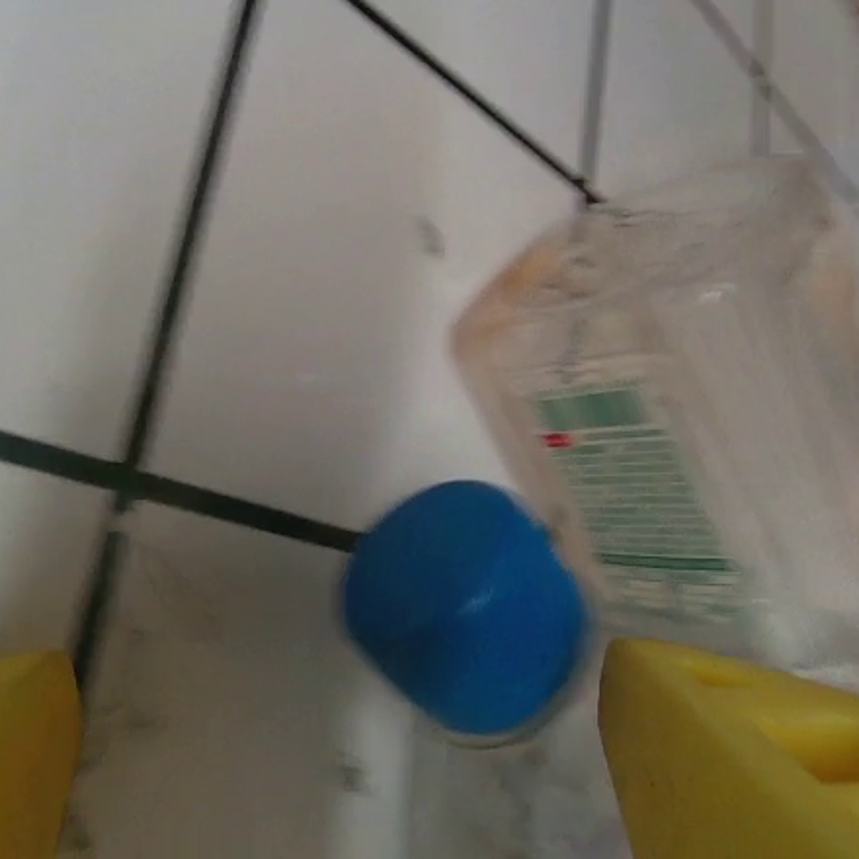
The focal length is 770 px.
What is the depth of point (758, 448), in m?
0.125
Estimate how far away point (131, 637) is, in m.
0.106
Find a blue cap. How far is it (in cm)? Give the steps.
Position in the image: (463, 606)
Edges: (382, 520), (556, 694)
Size in pixels = √((556 - 382)² + (694 - 520)²) = 246 px
True size ≈ 3.2 cm
Depth = focal length × true size / size in pixels = 770 × 3.2 / 246 = 10.0 cm
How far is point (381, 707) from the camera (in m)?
0.133
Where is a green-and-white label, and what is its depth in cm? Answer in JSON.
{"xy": [615, 453], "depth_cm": 13.5}
